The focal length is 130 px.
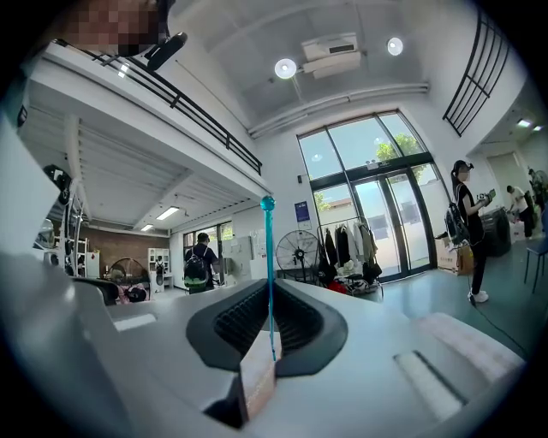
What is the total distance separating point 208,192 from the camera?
2824mm

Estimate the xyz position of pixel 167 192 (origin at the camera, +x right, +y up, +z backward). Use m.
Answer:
(-2.176, 0.507, -2.160)

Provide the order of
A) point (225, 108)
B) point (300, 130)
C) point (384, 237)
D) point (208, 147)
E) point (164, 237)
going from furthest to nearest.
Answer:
1. point (164, 237)
2. point (300, 130)
3. point (225, 108)
4. point (384, 237)
5. point (208, 147)

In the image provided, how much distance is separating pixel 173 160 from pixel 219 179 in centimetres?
76.3

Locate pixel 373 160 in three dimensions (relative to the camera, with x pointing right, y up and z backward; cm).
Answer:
(249.7, 141.8, -259.5)

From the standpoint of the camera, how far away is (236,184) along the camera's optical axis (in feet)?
7.248

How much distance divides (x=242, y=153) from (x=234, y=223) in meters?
2.006

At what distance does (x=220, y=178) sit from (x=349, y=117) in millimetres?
4081

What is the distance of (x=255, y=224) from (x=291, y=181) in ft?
4.851

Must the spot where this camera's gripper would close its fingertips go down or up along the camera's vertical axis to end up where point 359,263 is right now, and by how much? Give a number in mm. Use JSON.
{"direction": "down", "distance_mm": 817}

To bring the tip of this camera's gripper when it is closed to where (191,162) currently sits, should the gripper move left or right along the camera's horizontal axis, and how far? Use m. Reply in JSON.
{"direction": "left", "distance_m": 1.086}

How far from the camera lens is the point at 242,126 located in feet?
11.273

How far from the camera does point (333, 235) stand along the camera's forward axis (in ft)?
8.315

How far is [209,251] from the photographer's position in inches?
69.56

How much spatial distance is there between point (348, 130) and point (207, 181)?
4.014m

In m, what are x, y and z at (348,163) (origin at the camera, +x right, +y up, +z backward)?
(1.921, 1.365, -2.895)

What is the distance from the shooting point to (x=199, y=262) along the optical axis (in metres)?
1.537

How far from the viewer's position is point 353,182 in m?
2.776

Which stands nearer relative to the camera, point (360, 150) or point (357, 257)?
point (357, 257)

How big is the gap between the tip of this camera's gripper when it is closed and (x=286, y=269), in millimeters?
2818

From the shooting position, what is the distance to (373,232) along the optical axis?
8.026ft

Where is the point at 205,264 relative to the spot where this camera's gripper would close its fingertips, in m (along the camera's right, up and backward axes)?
(-0.954, -0.625, -1.524)

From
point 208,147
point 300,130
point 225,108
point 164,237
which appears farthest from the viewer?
point 164,237

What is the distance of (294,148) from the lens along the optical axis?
11.188 feet

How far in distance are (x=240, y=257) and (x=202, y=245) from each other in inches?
50.90

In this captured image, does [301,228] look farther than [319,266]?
Yes

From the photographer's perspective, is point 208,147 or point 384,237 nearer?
point 208,147
